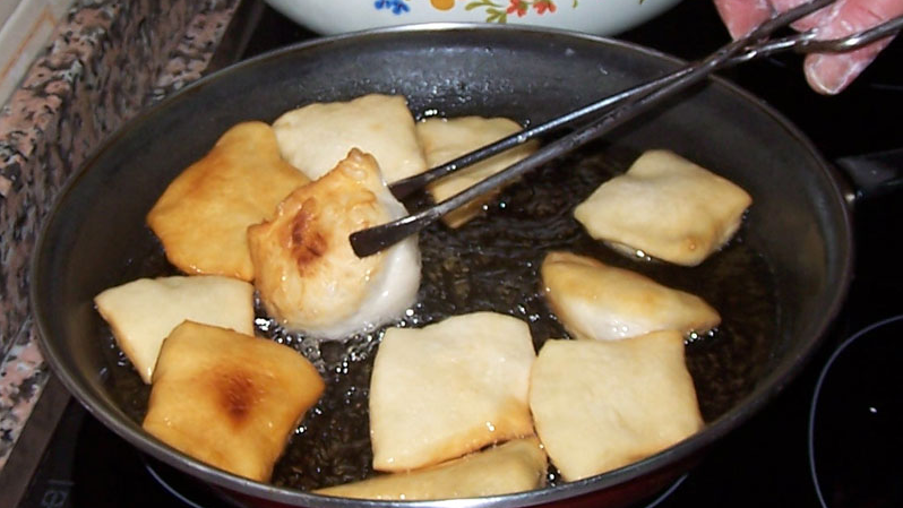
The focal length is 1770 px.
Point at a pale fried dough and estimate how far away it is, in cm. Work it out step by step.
Pixel: (616, 300)
Edge pixels: (541, 282), (717, 323)
Apparent size = sqrt((717 - 541)^2 + (323 - 282)^2) = 181 px
Actual size ≈ 6.2 cm
Distance = focal length * actual size / apparent size = 1770 * 6.2 / 181 = 60.6 cm
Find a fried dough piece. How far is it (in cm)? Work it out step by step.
Pixel: (459, 475)
Edge pixels: (315, 491), (545, 462)
Apparent size = sqrt((545 - 315)^2 + (491 - 462)^2) = 232 px
Actual size ≈ 7.3 cm
Distance = focal length * actual size / apparent size = 1770 * 7.3 / 232 = 55.7 cm
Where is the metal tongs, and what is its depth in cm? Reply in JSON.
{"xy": [630, 109], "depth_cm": 60.6}
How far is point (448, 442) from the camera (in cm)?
56.9
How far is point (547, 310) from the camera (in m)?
0.621
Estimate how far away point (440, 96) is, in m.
0.707
